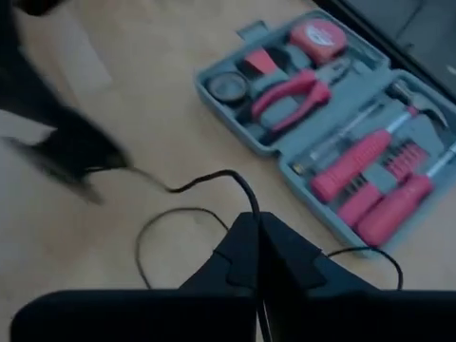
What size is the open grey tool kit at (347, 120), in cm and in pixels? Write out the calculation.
Actual size ≈ 26.5 cm
Edge pixels: (250, 26), (431, 201)
Size in pixels = sqrt((431 - 250)^2 + (201 - 26)^2) = 252 px
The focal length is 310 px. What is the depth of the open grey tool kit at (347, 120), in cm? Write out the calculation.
Distance = focal length * actual size / size in pixels = 310 * 26.5 / 252 = 32.6 cm
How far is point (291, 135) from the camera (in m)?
0.303
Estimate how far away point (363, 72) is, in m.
0.348
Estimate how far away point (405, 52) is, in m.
0.369
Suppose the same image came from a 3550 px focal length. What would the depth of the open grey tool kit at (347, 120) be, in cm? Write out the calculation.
Distance = focal length * actual size / size in pixels = 3550 * 26.5 / 252 = 373.3 cm
